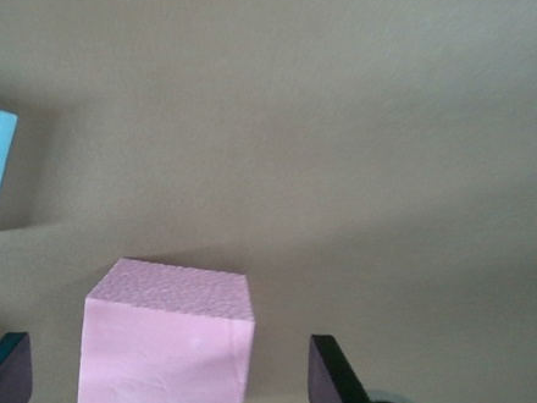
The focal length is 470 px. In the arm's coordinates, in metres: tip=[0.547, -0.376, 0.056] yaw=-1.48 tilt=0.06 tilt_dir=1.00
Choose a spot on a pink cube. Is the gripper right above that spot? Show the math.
Pink cube: at (161, 368)
Where the gripper would land: (170, 355)
Gap right in the image ≈ -0.002 m
Gap up in the image ≈ -0.005 m
Image right, in the arm's axes = (cos(yaw), sin(yaw)) = (cos(-1.48), sin(-1.48)) = (0.091, -0.996)
Image up, in the arm's axes = (-sin(yaw), cos(yaw)) = (0.996, 0.091)
Move = gap right * image right + gap up * image up = -0.002 * (0.091, -0.996) + (-0.005) * (0.996, 0.091) = (-0.005, 0.002) m
Target = tip + move = (0.547, -0.376) + (-0.005, 0.002) = (0.542, -0.374) m
Length of the move = sqrt((-0.005)^2 + 0.002^2) = 0.005 m
Lined up (within 0.02 m)? 0.005 < 0.02, so yes
